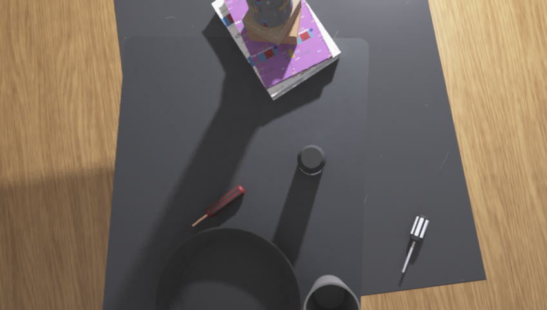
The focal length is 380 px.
Between the screwdriver at pixel (223, 203) and the point at (102, 232), which is nearer the lens?
screwdriver at pixel (223, 203)
Between the cup at pixel (331, 296) and the point at (95, 112), which is nearer the lens?
cup at pixel (331, 296)
Between the bottle at pixel (311, 159) and the point at (293, 157), which is nearer the lens?
bottle at pixel (311, 159)
